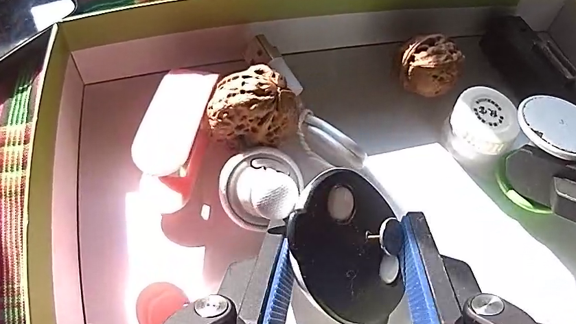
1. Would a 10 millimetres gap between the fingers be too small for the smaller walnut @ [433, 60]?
Yep.
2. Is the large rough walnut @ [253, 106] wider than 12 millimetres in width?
Yep.
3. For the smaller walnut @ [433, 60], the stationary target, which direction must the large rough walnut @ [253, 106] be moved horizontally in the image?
right
